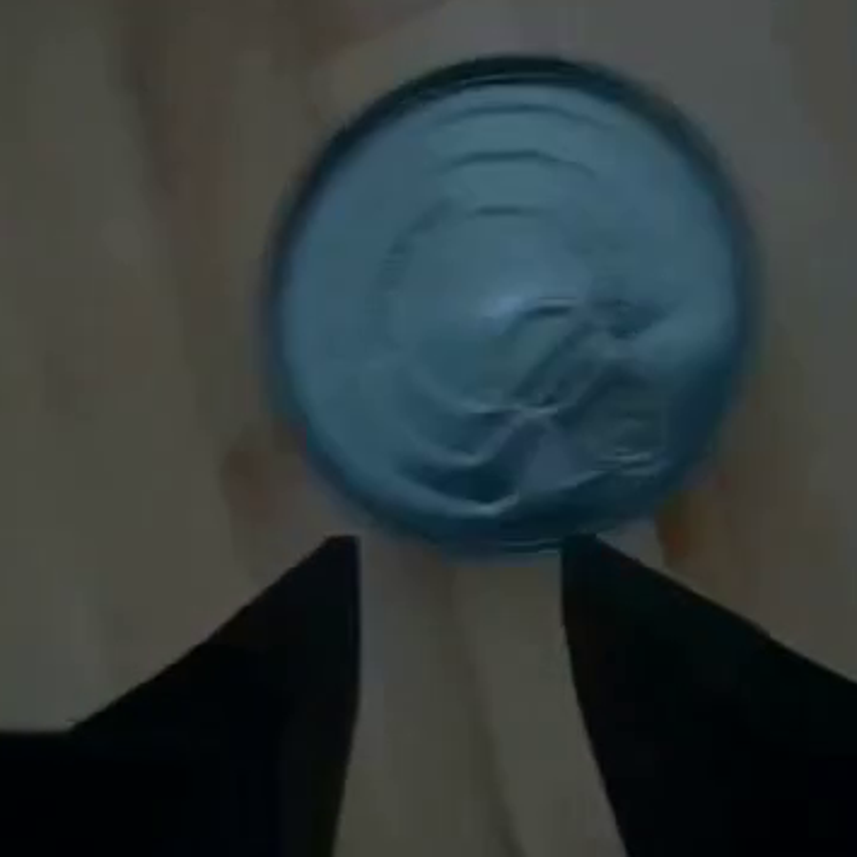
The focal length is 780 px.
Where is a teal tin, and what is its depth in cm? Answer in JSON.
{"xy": [510, 302], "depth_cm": 13.8}
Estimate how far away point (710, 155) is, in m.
0.15
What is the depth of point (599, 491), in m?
0.14
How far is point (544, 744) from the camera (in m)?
0.17
